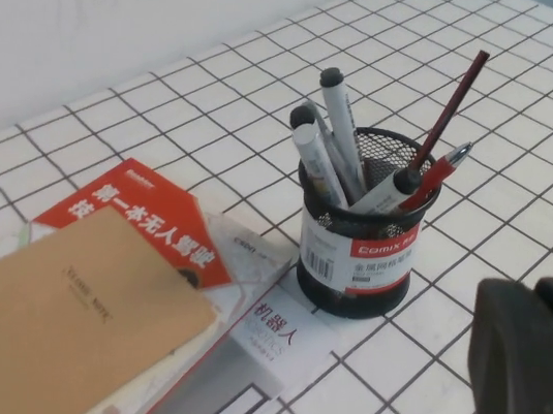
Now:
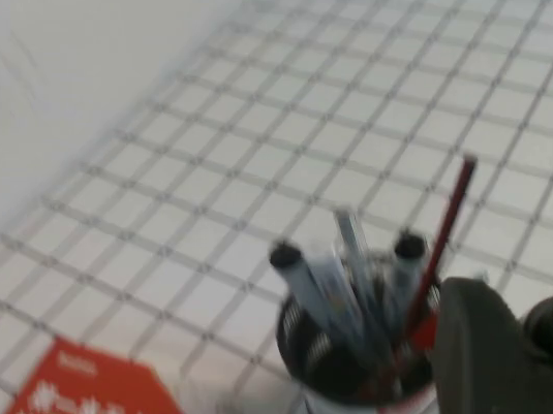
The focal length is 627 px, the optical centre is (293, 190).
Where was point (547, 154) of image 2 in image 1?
out of view
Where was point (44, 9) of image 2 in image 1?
out of view
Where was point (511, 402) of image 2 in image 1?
on the gripper
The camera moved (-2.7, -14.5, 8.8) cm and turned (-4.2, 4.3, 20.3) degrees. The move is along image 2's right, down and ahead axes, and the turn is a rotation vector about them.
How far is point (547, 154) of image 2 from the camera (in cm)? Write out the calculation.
Same point in image 1: out of view, so can't triangulate
Depth by eye ≈ 53.6 cm
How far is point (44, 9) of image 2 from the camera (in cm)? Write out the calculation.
Same point in image 1: out of view, so can't triangulate
Depth by eye ≈ 57.2 cm
